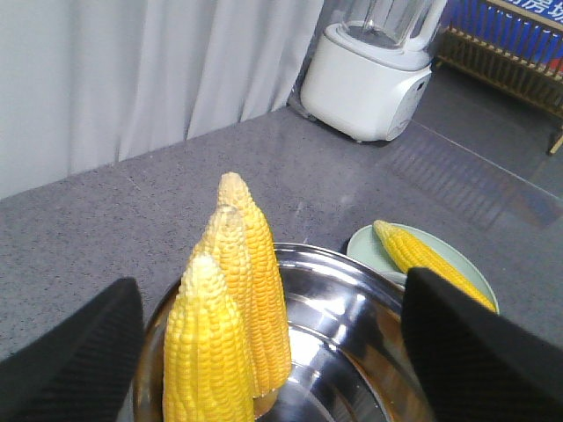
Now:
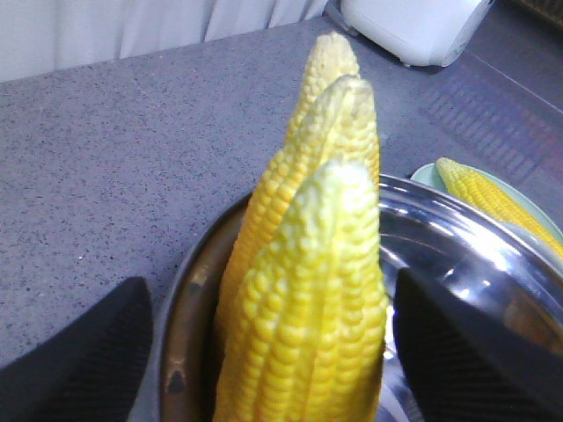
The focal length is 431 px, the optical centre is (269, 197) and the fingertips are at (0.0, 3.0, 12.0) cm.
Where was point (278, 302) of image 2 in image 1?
[180, 323]
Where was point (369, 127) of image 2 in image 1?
[238, 229]
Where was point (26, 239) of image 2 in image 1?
[48, 309]
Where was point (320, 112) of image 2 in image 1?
[211, 224]
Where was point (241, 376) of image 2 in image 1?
[169, 365]
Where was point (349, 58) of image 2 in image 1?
[240, 185]
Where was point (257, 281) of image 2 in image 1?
[171, 315]
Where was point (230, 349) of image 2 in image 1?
[165, 354]
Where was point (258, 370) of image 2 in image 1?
[174, 359]
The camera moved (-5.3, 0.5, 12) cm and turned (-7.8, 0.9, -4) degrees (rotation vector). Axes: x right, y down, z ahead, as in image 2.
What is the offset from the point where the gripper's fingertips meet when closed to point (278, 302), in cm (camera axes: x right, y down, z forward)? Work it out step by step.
In image 1: (180, 323)
Lens distortion: small
Corrected for the turn = (180, 323) rotated by (7.8, -0.9, 4) degrees = (169, 255)
Disparity in x = 169 − 278 = -109 px
Pixels from centre = 169 − 269 = -100 px
Depth = (focal length × move right − pixels from centre × move ahead) ÷ disparity = (431 × (-5.3) − (-100) × 12) ÷ (-109) = (-2284.3 − (-1200)) ÷ (-109) = -1084.3 ÷ (-109) = 9.9 cm
Right of the camera = (x − centre x) × depth ÷ focal length = (278 − 269) × 9.9 ÷ 431 = 0.2 cm
Down from the camera = (y − centre y) × depth ÷ focal length = (302 − 197) × 9.9 ÷ 431 = 2.4 cm
From the fingertips = (right, down, depth) − fingertips = (0.2, 2.4, 9.9) − (0.0, 3.0, 12.0) = (0.2, -0.6, -2.1) cm
Between the fingers? maybe
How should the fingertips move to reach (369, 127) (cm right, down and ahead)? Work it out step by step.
In image 1: (238, 229)
Lens distortion: small
Corrected for the turn = (238, 229) rotated by (7.8, -0.9, 4) degrees = (231, 168)
Disparity in x = 231 − 369 = -138 px
Pixels from centre = 231 − 269 = -38 px
Depth = (focal length × move right − pixels from centre × move ahead) ÷ disparity = (431 × (-5.3) − (-38) × 12) ÷ (-138) = (-2284.3 − (-456)) ÷ (-138) = -1828.3 ÷ (-138) = 13.2 cm
Right of the camera = (x − centre x) × depth ÷ focal length = (369 − 269) × 13.2 ÷ 431 = 3.1 cm
Down from the camera = (y − centre y) × depth ÷ focal length = (127 − 197) × 13.2 ÷ 431 = -2.1 cm
From the fingertips = (right, down, depth) − fingertips = (3.1, -2.1, 13.2) − (0.0, 3.0, 12.0) = (3.1, -5.1, 1.2) cm
Between the fingers? no
